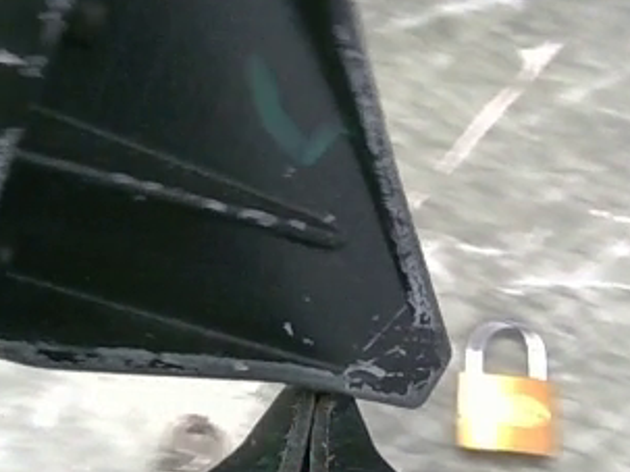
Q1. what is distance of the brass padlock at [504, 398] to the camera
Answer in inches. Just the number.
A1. 12.5

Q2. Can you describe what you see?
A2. I see a scuffed black panel-like object with a green mark filling the upper left, dark gripper parts at the bottom edge, and a brass-coloured padlock with a silver shackle at the lower right, on a streaky grey surface.

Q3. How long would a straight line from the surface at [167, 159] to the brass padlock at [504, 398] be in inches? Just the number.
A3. 9.6

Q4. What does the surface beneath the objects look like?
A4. Mottled grey and white, with pale streaks.

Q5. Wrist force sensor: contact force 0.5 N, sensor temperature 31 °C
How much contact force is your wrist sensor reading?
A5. My wrist sensor is reading a contact force of 0.5 N.

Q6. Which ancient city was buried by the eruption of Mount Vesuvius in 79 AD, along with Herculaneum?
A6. Pompeii was buried along with Herculaneum.

